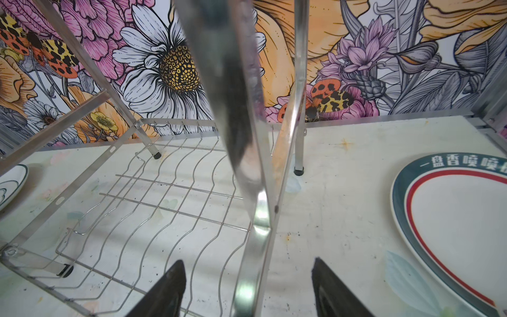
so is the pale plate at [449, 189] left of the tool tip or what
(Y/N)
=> N
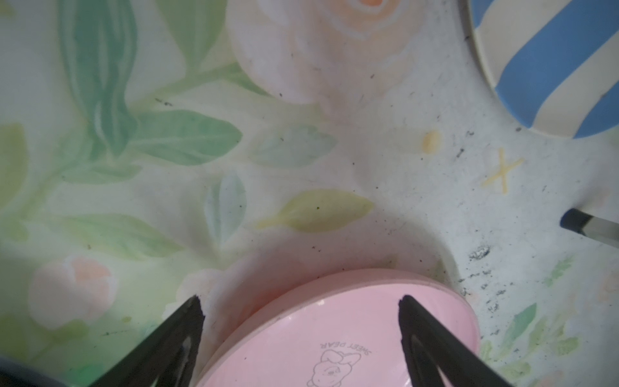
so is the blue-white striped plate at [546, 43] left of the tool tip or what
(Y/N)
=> N
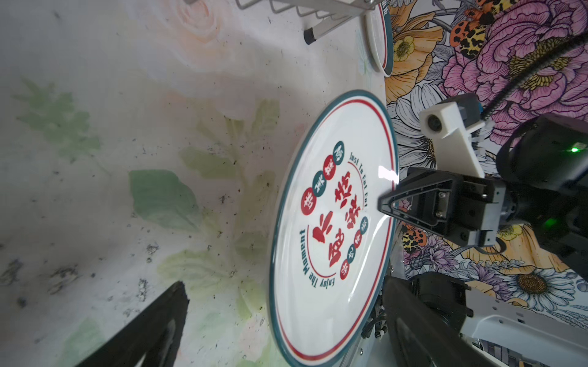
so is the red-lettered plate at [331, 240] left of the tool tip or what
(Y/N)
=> N
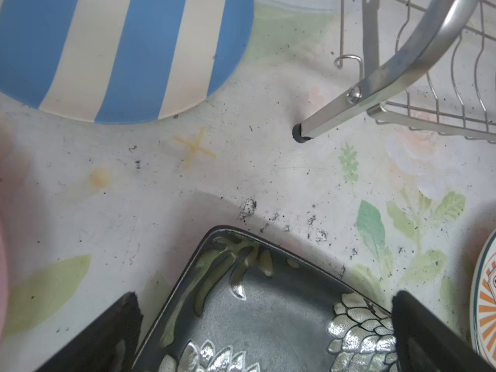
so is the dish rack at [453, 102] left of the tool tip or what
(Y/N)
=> N
